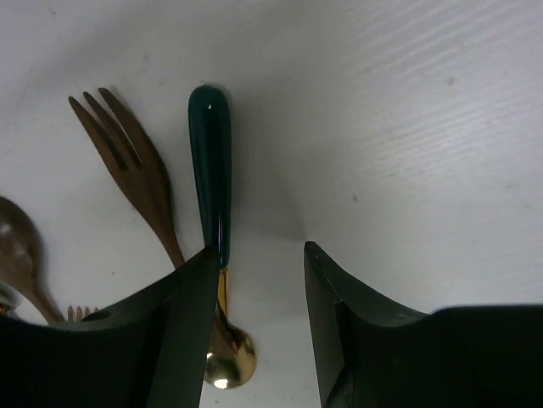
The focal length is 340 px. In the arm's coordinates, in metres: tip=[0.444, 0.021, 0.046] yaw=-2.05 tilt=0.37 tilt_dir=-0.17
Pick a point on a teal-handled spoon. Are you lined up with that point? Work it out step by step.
Teal-handled spoon: pixel (210, 161)
Spot straight below the gripper: (266, 231)
Offset right in the image ≈ -0.020 m
Offset up in the image ≈ 0.039 m
Image right, in the arm's axes = (cos(yaw), sin(yaw)) = (cos(-2.05), sin(-2.05)) = (-0.461, -0.887)
Image up, in the arm's axes = (-sin(yaw), cos(yaw)) = (0.887, -0.461)
Move = offset right · image right + offset up · image up = -0.020 · (-0.461, -0.887) + 0.039 · (0.887, -0.461) = (0.044, 0.000) m
Goal = tip + move = (0.444, 0.021) + (0.044, 0.000) = (0.488, 0.021) m
Distance to move = √(0.044² + 0.000²) = 0.044 m
Lined up (within 0.02 m)? 0.044 ≥ 0.02, so no
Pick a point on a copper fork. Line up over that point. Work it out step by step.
Copper fork: pixel (140, 170)
Spot straight below the gripper: (266, 231)
Offset right in the image ≈ -0.054 m
Offset up in the image ≈ 0.033 m
Image right, in the arm's axes = (cos(yaw), sin(yaw)) = (cos(-2.05), sin(-2.05)) = (-0.461, -0.887)
Image up, in the arm's axes = (-sin(yaw), cos(yaw)) = (0.887, -0.461)
Move = offset right · image right + offset up · image up = -0.054 · (-0.461, -0.887) + 0.033 · (0.887, -0.461) = (0.054, 0.033) m
Goal = tip + move = (0.444, 0.021) + (0.054, 0.033) = (0.498, 0.054) m
Distance to move = √(0.054² + 0.033²) = 0.063 m
Lined up before the move (within 0.02 m)? 0.063 ≥ 0.02, so no
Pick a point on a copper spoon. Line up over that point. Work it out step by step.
Copper spoon: pixel (17, 247)
Spot straight below the gripper: (266, 231)
Offset right in the image ≈ -0.131 m
Offset up in the image ≈ -0.012 m
Image right, in the arm's axes = (cos(yaw), sin(yaw)) = (cos(-2.05), sin(-2.05)) = (-0.461, -0.887)
Image up, in the arm's axes = (-sin(yaw), cos(yaw)) = (0.887, -0.461)
Move = offset right · image right + offset up · image up = -0.131 · (-0.461, -0.887) + (-0.012) · (0.887, -0.461) = (0.050, 0.122) m
Goal = tip + move = (0.444, 0.021) + (0.050, 0.122) = (0.494, 0.143) m
Distance to move = √(0.050² + 0.122²) = 0.132 m
Lined up before the move (within 0.02 m)? 0.132 ≥ 0.02, so no
